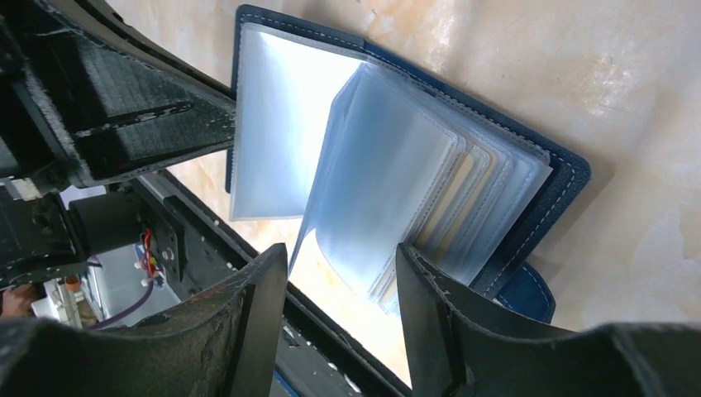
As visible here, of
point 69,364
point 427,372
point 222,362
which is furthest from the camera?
point 427,372

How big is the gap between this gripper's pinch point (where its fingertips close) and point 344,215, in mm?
23

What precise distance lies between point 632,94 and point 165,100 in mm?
173

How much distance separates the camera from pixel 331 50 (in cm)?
15.1

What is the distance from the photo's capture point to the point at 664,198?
0.332 ft

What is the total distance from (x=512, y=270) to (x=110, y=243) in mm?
398

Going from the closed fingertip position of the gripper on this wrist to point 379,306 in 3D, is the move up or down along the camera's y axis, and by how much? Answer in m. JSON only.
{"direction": "down", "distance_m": 0.027}

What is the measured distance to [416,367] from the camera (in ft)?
0.35

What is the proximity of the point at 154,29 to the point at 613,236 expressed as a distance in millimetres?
335

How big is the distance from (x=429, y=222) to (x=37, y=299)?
1448mm

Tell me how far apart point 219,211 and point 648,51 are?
0.909 feet

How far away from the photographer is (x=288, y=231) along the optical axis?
23.4 centimetres

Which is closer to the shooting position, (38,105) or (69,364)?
(69,364)

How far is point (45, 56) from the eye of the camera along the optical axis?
13.6 cm

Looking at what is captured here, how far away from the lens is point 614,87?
102mm

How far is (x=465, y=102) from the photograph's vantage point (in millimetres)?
132

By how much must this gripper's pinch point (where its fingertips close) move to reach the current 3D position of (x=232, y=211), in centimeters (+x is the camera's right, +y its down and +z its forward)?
(-5.6, -1.5, 3.2)

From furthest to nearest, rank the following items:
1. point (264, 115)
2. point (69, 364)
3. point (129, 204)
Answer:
point (129, 204) > point (264, 115) > point (69, 364)

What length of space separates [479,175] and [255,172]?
0.344 ft

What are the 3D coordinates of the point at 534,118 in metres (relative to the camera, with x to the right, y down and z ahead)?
(0.061, -0.028, 0.119)

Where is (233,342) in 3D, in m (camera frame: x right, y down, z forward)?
(-0.025, 0.031, 0.077)

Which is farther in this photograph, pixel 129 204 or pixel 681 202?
pixel 129 204

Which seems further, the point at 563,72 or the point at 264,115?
the point at 264,115

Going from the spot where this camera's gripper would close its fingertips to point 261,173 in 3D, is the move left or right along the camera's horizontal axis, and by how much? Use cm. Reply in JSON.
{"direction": "left", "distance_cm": 4.0}

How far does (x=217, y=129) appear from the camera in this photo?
0.17 metres

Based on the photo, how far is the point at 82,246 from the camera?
0.35 metres

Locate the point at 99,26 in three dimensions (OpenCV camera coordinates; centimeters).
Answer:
(-10.1, -7.0, 14.1)
